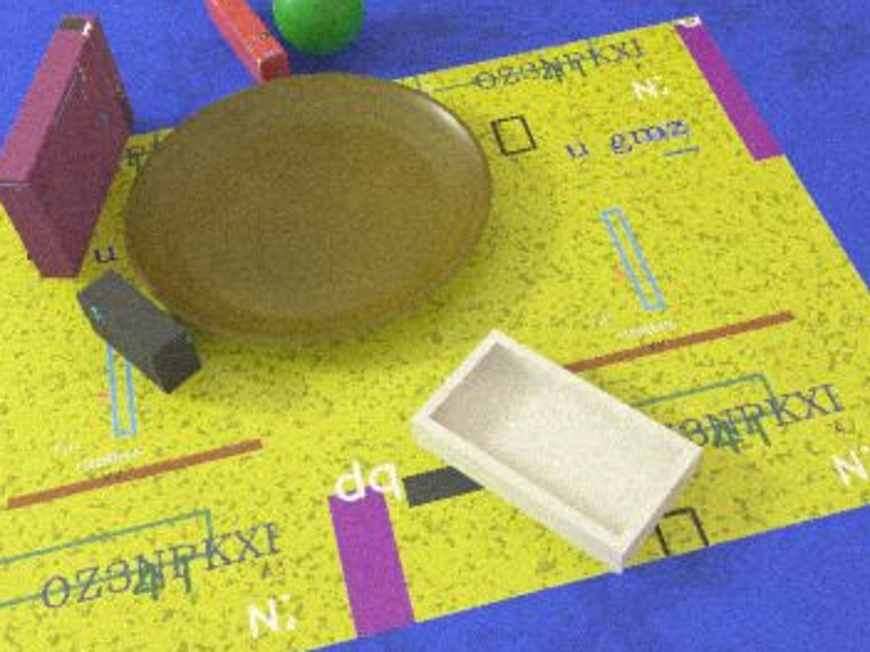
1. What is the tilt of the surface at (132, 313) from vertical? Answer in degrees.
90
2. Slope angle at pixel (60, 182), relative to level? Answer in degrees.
90
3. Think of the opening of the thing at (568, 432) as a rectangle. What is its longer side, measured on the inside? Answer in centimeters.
9.0
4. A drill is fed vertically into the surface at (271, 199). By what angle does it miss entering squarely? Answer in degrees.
0
